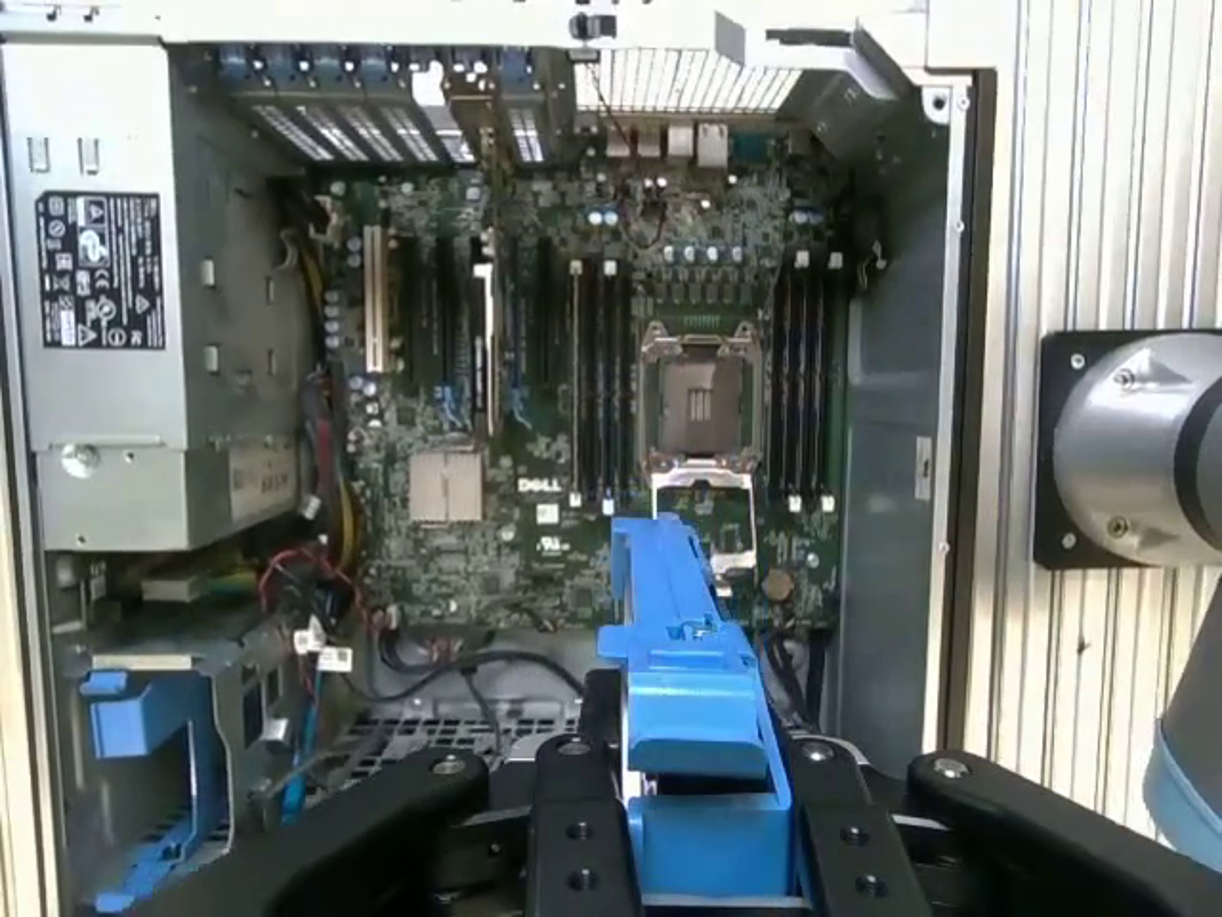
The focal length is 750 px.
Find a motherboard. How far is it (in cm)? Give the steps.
Pixel: (575, 348)
Edge pixels: (346, 414), (843, 378)
Span in pixels = √((843 - 346)² + (414 - 378)²) = 498 px
True span ≈ 31.2 cm
Distance from the camera = focal length × true span / span in pixels = 750 × 31.2 / 498 = 47.0 cm
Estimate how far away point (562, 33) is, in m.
0.30
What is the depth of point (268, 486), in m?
0.40
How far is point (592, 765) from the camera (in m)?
0.10
